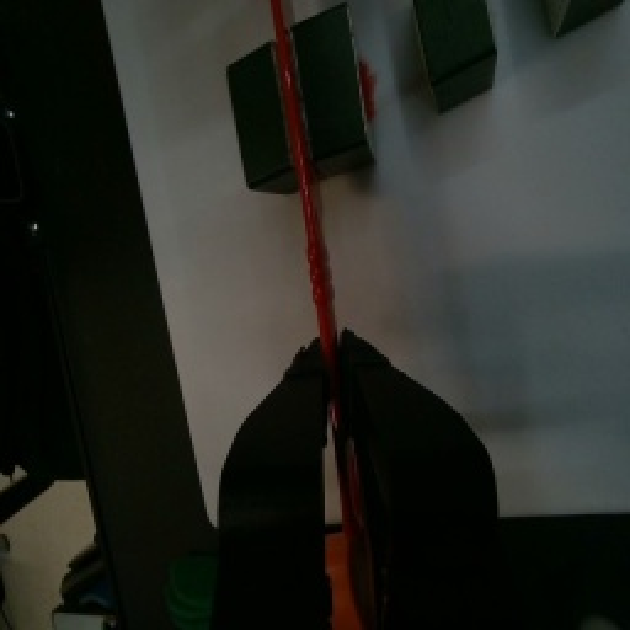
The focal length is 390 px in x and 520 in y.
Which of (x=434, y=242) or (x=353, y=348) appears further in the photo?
(x=434, y=242)

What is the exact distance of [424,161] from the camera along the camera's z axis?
0.160m

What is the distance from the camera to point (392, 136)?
6.45 inches

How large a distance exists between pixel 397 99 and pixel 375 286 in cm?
6.0

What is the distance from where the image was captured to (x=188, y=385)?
8.94 inches

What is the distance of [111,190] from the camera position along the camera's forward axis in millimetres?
231

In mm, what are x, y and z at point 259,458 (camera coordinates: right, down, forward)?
(-12, 22, 78)

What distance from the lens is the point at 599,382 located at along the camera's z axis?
0.147m

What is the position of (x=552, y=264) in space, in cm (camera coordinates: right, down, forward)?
(9.1, -1.5, 14.7)

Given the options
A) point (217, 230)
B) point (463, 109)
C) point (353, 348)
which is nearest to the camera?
point (353, 348)

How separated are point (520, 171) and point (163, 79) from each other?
179mm

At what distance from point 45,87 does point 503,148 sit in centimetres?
26.8

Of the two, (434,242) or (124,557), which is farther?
(124,557)

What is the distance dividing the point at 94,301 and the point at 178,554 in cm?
13.6

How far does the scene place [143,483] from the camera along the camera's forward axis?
255 mm

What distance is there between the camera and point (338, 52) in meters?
0.133

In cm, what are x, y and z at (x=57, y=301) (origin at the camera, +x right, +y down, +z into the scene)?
(-18.0, -0.8, 26.4)

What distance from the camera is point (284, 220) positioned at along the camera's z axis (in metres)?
0.189

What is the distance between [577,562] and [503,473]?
0.123ft

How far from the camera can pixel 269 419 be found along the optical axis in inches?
3.54

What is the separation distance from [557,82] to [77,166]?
0.259 metres

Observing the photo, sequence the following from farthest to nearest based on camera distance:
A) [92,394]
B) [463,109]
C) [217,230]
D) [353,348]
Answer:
[92,394], [217,230], [463,109], [353,348]

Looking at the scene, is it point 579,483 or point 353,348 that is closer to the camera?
point 353,348
